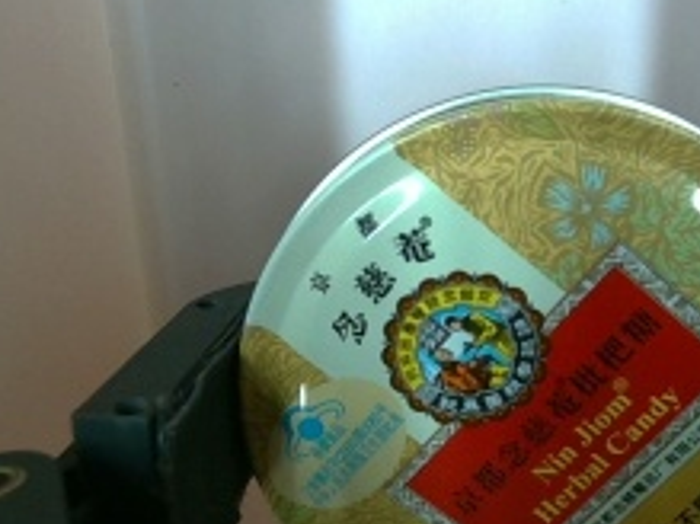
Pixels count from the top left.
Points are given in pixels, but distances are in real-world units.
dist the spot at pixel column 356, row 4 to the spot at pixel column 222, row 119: 0.031 m
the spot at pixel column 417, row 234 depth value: 0.067 m
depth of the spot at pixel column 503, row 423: 0.069 m
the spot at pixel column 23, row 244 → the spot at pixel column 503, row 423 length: 0.106 m
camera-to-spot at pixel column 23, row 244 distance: 0.141 m
